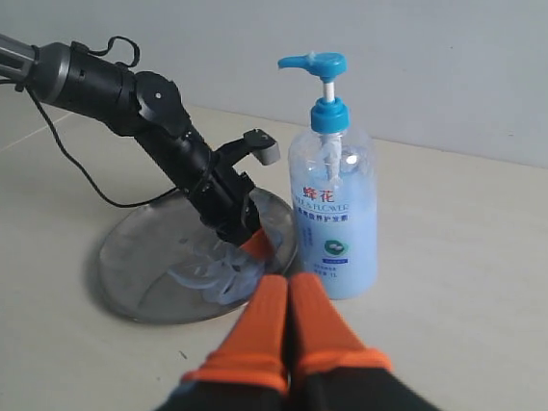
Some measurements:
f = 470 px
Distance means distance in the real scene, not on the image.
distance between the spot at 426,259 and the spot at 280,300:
49.4 centimeters
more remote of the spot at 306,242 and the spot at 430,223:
The spot at 430,223
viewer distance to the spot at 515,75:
62.0 centimeters
